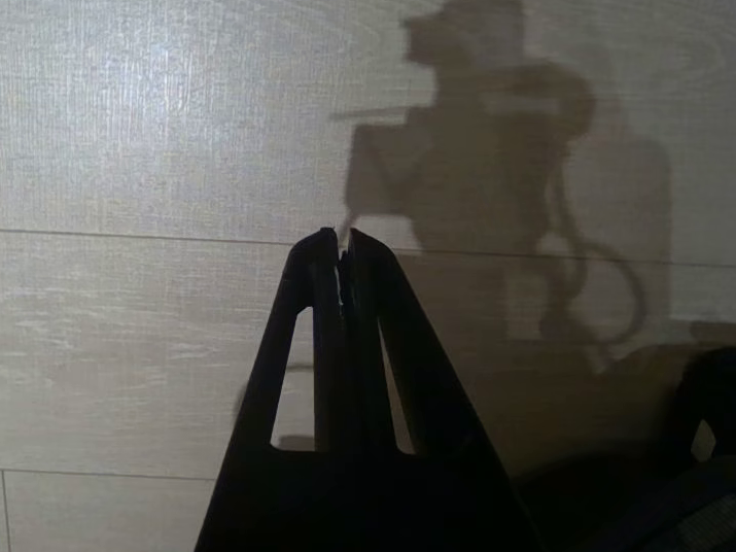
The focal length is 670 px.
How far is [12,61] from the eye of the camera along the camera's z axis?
412 mm

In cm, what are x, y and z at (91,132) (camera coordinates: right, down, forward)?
(-18.7, -9.8, 43.2)

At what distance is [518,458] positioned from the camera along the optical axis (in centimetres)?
54.9

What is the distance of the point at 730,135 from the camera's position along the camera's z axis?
49.0cm

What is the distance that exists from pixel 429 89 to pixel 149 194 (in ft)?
0.66

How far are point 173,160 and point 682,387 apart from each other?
0.41m

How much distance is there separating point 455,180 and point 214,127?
16.9 centimetres

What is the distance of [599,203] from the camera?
49.3cm

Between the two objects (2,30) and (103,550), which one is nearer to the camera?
(2,30)

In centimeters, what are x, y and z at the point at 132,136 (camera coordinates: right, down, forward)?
(-15.9, -9.5, 43.6)

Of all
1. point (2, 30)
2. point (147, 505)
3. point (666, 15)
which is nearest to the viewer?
point (2, 30)

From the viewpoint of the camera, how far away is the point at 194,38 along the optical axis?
1.390 feet

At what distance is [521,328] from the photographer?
1.691ft

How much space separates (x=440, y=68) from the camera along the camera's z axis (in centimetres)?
45.1

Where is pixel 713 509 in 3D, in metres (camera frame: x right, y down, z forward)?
(0.163, 0.111, 0.340)

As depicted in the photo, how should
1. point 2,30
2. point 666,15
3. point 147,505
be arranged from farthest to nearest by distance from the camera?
point 147,505 > point 666,15 > point 2,30

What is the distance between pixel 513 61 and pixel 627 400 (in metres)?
0.27

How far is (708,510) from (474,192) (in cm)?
23.8

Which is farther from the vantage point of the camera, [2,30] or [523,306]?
[523,306]

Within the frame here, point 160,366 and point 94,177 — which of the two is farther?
point 160,366

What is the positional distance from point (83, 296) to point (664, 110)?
1.387ft

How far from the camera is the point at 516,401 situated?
21.01 inches

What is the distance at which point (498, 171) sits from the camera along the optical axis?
1.565ft
